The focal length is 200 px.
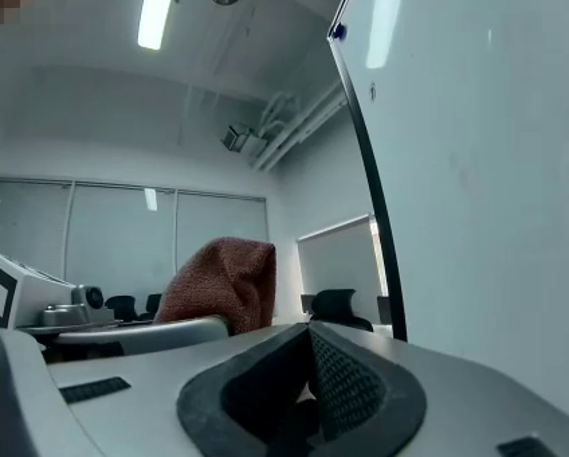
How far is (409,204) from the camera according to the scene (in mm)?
169

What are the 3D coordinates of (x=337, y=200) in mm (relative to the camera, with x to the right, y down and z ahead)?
(578, -302, 2146)

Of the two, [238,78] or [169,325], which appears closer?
[169,325]

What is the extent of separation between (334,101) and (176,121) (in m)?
2.005

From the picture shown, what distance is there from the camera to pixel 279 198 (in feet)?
9.569

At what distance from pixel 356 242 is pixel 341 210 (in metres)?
0.386

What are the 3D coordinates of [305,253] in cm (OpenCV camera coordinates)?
(27.4, 33.2, 266.9)

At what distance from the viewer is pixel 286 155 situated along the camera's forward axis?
9.449 feet

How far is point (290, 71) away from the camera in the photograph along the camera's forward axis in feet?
6.977

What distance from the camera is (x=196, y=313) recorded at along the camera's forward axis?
125 millimetres

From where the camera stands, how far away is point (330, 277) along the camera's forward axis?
228.4 cm

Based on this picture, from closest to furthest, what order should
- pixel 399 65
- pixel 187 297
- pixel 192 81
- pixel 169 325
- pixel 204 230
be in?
pixel 169 325 → pixel 187 297 → pixel 399 65 → pixel 192 81 → pixel 204 230

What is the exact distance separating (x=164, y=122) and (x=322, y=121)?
1.973 meters

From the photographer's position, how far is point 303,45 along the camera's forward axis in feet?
5.766

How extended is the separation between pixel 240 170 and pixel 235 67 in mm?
1300

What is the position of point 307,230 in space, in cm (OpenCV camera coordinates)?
(29.9, 2.6, 257.2)

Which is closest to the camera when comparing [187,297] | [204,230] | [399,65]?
[187,297]

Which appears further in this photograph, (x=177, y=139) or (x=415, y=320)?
(x=177, y=139)

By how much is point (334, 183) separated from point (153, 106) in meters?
2.508

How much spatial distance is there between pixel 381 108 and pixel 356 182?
1.869m

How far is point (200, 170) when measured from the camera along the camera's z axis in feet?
7.962

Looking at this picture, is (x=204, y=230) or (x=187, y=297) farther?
(x=204, y=230)

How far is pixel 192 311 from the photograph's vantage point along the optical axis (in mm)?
125
